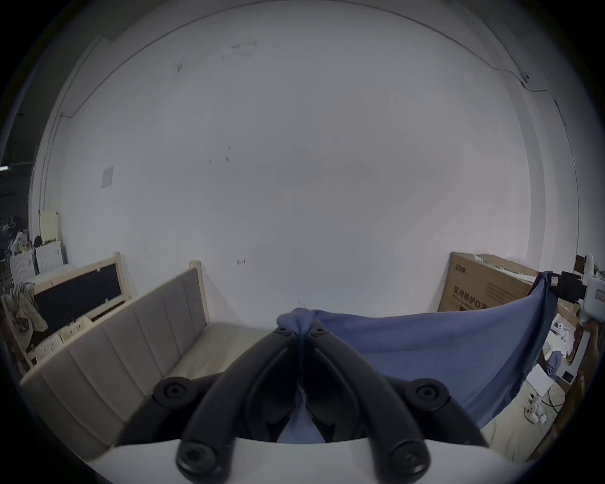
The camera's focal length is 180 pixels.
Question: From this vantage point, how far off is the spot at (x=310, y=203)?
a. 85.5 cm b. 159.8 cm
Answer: a. 85.5 cm

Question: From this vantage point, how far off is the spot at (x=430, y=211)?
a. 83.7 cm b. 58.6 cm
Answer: a. 83.7 cm

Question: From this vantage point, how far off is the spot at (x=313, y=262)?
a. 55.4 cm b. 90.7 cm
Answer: b. 90.7 cm

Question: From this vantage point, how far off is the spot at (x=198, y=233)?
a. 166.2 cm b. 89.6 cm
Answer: b. 89.6 cm

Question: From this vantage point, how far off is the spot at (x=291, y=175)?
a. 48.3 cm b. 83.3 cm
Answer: b. 83.3 cm

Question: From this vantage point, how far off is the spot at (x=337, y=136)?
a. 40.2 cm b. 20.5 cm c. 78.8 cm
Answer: c. 78.8 cm

